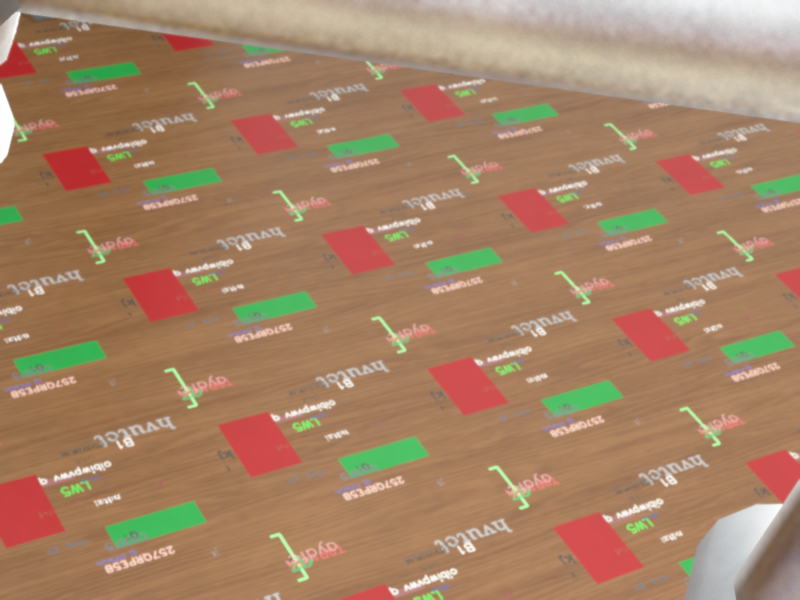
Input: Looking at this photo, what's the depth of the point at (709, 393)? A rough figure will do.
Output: About 219 cm
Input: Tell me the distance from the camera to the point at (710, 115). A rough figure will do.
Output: About 274 cm
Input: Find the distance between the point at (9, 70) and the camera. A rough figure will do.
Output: About 253 cm
